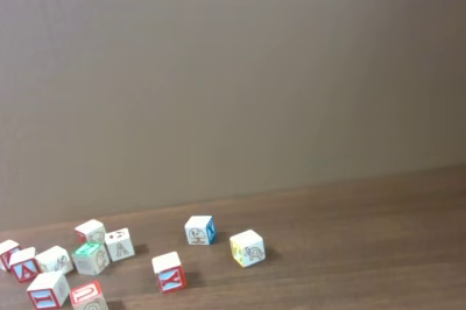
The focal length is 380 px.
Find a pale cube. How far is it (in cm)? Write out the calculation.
Location: (118, 241)
Opposite edges: (115, 230), (123, 258)
Apparent span = √((123 - 115)² + (258 - 230)²) = 29 px
Actual span ≈ 3.9 cm
Distance from the camera = focal length × actual span / apparent span = 380 × 3.9 / 29 = 51.1 cm
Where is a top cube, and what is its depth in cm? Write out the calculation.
Location: (200, 224)
Opposite edges: (185, 230), (214, 230)
Apparent span = 214 - 185 = 29 px
Actual span ≈ 3.9 cm
Distance from the camera = focal length × actual span / apparent span = 380 × 3.9 / 29 = 51.1 cm
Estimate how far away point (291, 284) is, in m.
0.411
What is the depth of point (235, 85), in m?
0.566
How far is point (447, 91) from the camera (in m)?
0.585
